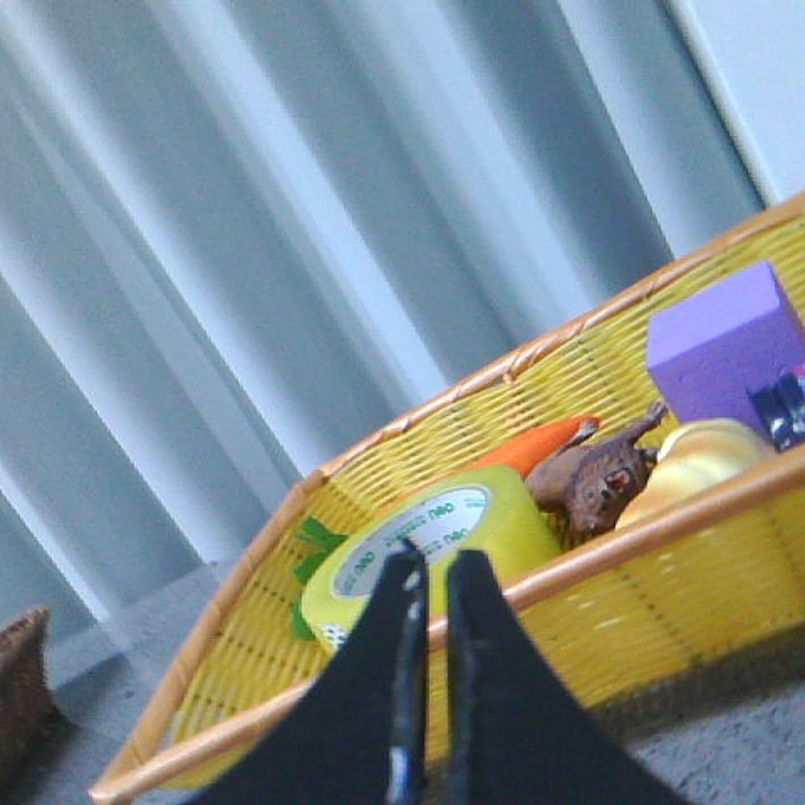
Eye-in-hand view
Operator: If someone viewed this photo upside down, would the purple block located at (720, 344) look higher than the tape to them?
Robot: No
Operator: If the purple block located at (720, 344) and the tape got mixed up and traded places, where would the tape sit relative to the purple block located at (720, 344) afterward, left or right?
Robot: Right
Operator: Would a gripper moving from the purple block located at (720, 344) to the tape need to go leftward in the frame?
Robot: Yes
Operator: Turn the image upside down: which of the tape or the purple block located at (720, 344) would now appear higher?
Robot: The tape
